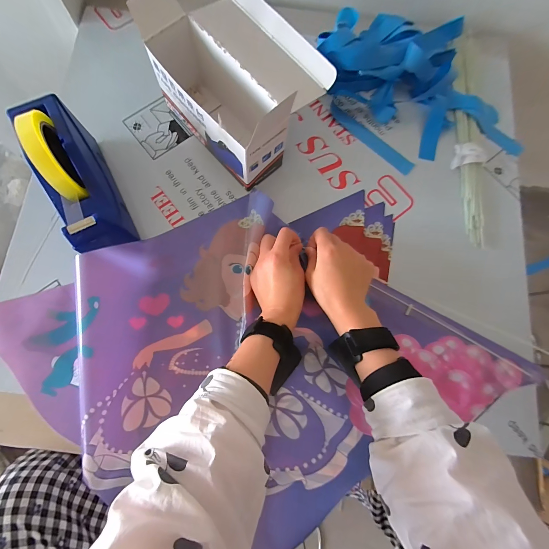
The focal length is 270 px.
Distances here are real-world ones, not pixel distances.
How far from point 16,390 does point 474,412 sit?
63.7 cm

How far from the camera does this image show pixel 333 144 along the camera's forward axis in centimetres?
47.7

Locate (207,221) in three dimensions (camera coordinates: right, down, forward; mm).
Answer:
(-108, -83, 430)

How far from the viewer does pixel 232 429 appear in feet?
0.701

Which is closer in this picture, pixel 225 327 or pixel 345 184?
pixel 225 327

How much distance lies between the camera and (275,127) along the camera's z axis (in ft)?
1.150

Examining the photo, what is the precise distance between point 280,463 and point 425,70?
2.186 ft

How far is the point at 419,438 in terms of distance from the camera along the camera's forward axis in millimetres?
238

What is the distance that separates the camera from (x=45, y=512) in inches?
11.30

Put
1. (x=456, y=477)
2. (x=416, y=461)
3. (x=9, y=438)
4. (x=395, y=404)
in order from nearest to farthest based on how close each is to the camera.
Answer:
(x=456, y=477), (x=416, y=461), (x=395, y=404), (x=9, y=438)

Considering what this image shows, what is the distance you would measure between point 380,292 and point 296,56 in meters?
0.356

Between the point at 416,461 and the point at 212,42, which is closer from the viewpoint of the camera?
the point at 416,461

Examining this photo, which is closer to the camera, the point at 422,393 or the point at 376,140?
the point at 422,393

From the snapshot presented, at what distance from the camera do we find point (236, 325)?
0.392 m

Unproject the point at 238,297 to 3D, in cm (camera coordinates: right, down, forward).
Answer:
(-5.6, 3.5, 40.5)

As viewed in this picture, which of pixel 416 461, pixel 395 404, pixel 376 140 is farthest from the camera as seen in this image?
pixel 376 140

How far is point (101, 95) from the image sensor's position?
1.562 feet

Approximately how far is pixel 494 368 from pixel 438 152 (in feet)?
1.172

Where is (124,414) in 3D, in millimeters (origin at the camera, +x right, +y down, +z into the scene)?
(-199, 186, 344)

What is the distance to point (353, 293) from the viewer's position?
0.335m

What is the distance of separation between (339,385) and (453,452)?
170mm

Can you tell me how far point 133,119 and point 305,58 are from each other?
29.6cm

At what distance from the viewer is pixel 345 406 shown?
375 mm
